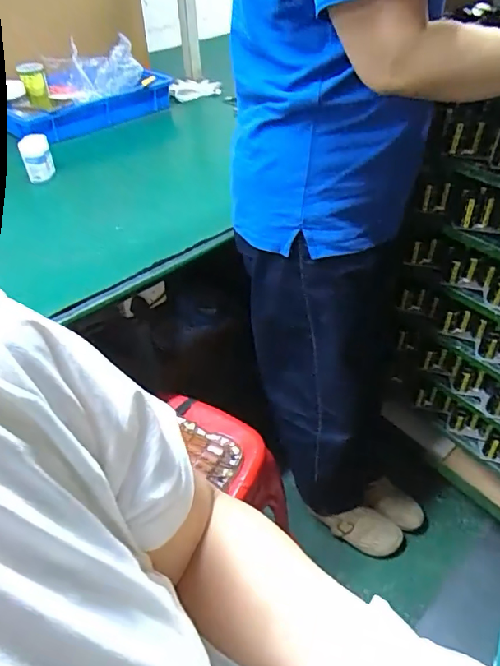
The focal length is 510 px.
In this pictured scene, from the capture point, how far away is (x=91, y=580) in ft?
0.725

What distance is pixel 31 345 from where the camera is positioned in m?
0.237

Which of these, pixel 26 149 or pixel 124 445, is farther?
pixel 26 149

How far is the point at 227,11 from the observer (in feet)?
6.257

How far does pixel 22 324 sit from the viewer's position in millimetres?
238

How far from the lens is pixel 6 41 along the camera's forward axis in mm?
1368

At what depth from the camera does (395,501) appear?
4.021 feet

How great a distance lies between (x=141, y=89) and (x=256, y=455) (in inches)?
43.11

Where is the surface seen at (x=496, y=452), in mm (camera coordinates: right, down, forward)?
(539, 262, 1107)

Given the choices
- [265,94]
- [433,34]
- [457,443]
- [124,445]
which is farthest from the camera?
[457,443]

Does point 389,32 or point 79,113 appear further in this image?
point 79,113

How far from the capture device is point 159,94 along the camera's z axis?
4.842 feet

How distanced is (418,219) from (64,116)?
3.087 feet

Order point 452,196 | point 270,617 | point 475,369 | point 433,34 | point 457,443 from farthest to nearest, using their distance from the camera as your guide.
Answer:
point 457,443
point 475,369
point 452,196
point 433,34
point 270,617

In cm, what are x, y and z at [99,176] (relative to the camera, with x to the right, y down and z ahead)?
(-37.0, -38.6, 124.4)

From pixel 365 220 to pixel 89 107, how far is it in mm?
946

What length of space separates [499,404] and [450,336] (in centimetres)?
16.7

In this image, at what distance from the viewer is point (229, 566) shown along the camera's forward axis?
343mm

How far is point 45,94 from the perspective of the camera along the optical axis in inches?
55.96

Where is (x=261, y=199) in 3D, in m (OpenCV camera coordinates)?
(0.017, -0.207, 0.783)

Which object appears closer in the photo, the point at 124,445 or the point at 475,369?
the point at 124,445

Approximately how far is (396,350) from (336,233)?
1.720 feet

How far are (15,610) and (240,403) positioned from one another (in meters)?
1.197
